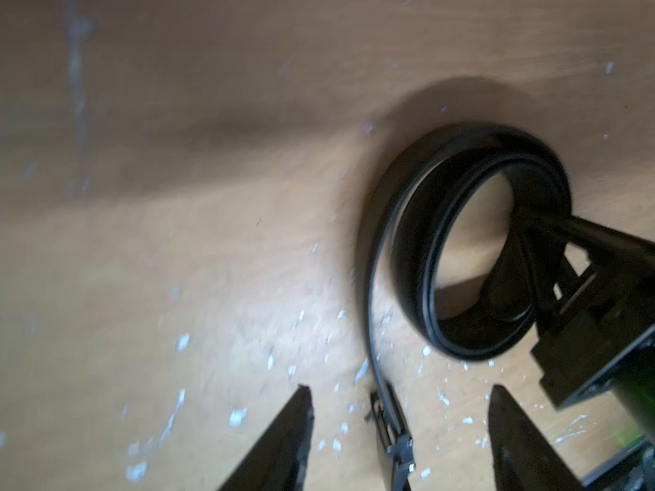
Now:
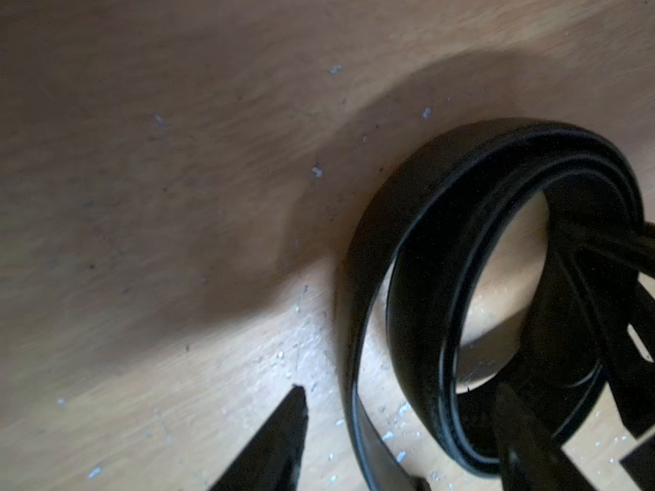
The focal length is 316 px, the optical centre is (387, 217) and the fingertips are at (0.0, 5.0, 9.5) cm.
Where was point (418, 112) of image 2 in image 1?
[439, 107]
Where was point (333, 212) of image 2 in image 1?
[373, 157]
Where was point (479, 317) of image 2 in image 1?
[453, 267]
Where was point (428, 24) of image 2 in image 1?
[455, 53]
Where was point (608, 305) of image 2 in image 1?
[543, 269]
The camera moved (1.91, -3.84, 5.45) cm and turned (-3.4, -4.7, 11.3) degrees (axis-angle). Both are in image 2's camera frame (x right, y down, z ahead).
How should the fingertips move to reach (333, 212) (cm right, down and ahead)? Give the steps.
Same point in image 1: (373, 157)
Lens distortion: small
With the camera's turn undone = (373, 157) rotated by (3.4, 4.7, -11.3) degrees = (385, 139)
Shift in y = 139 − 212 = -73 px
Pixels from centre = 139 − 217 = -78 px
Depth = (focal length × move down − pixels from centre × move ahead) / shift = (316 × (-3.84) − (-78) × 5.45) / (-73) = (-1213.44 − (-425.1)) / (-73) = -788.34 / (-73) = 10.8 cm
Right of the camera = (x − centre x) × depth / focal length = (333 − 387) × 10.8 / 316 = -1.8 cm
Down from the camera = (y − centre y) × depth / focal length = (212 − 217) × 10.8 / 316 = -0.2 cm
From the fingertips = (right, down, depth) − fingertips = (-1.8, -0.2, 10.8) − (0.0, 5.0, 9.5) = (-1.8, -5.2, 1.3) cm
Between the fingers? no
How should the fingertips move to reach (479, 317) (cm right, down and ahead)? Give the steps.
Same point in image 1: (453, 267)
Lens distortion: small
With the camera's turn undone = (453, 267) rotated by (3.4, 4.7, -11.3) degrees = (487, 232)
Shift in y = 232 − 317 = -85 px
Pixels from centre = 232 − 217 = 15 px
Depth = (focal length × move down − pixels from centre × move ahead) / shift = (316 × (-3.84) − 15 × 5.45) / (-85) = (-1213.44 − 81.75) / (-85) = -1295.19 / (-85) = 15.2 cm
Right of the camera ≈ 4.4 cm
Down from the camera ≈ 4.5 cm
From the fingertips = (right, down, depth) − fingertips = (4.4, 4.5, 15.2) − (0.0, 5.0, 9.5) = (4.4, -0.5, 5.7) cm
Between the fingers? no
